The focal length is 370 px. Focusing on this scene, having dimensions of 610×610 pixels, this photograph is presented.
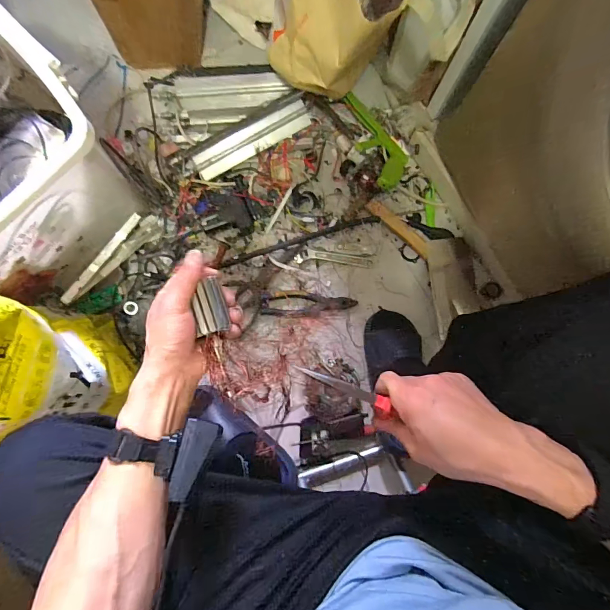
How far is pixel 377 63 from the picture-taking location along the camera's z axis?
0.842 metres

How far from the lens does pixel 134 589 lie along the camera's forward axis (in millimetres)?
294

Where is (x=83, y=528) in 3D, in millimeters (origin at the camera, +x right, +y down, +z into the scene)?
(-178, 179, 297)

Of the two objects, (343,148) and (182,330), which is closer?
(182,330)

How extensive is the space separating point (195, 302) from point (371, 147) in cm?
56.0

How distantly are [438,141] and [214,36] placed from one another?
0.579 metres

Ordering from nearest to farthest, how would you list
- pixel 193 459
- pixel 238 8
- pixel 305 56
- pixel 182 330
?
1. pixel 193 459
2. pixel 182 330
3. pixel 305 56
4. pixel 238 8

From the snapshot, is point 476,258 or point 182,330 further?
point 476,258

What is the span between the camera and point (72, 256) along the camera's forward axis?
0.680 metres

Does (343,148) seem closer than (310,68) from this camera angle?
No

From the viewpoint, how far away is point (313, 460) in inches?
28.98

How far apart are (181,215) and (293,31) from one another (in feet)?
1.311

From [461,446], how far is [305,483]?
1.680 ft

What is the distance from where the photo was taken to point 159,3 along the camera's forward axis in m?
0.705

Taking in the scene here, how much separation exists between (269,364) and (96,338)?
1.036 ft

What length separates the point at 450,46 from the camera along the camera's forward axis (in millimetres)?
578

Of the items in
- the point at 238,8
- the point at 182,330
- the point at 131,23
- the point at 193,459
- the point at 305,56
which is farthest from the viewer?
the point at 238,8

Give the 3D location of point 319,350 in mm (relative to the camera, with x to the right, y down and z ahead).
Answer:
(31, 94, 763)

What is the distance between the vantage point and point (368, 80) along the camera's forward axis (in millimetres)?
857

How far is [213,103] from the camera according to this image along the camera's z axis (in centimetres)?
83.1

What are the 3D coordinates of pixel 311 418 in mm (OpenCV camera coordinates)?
(14, 229, 744)

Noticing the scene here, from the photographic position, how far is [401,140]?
804 mm

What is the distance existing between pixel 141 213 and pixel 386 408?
65.4cm
